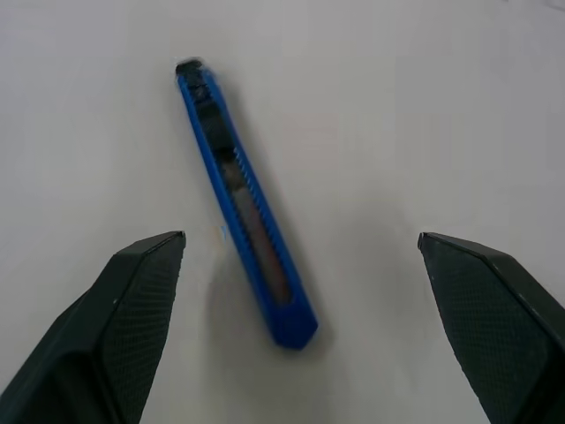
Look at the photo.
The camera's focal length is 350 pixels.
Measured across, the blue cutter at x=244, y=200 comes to 0.6 inches.
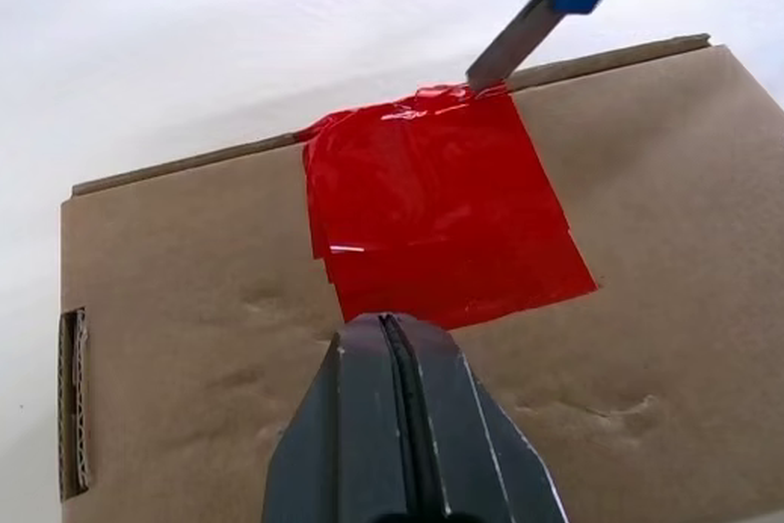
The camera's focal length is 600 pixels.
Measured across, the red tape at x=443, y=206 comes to 2.1 inches.
